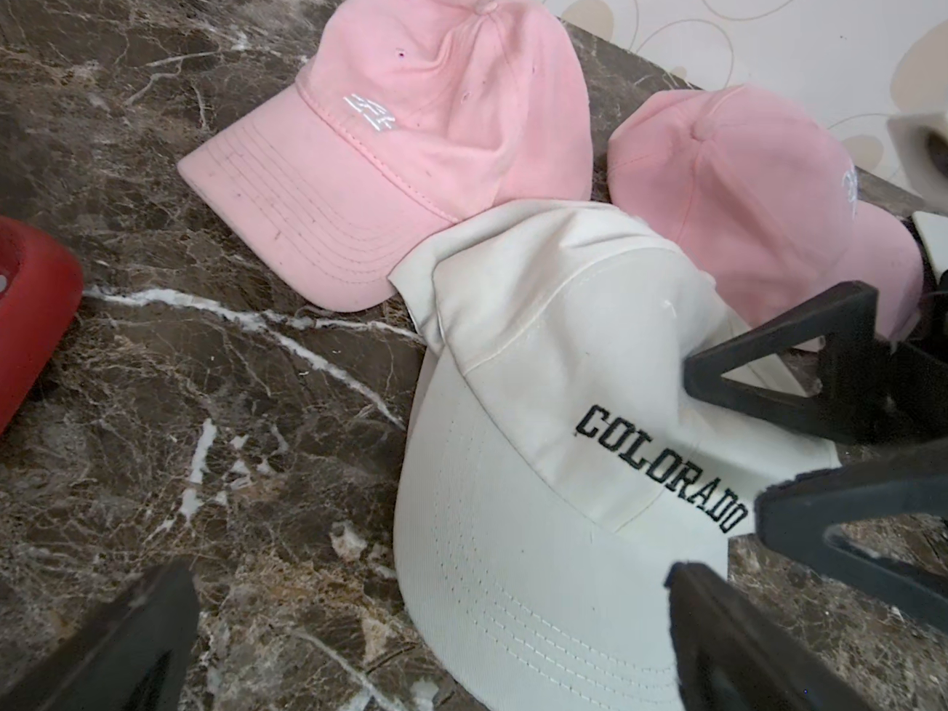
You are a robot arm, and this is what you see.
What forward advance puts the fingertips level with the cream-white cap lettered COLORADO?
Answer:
9 centimetres
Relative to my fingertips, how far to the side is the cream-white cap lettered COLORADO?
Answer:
6 centimetres right
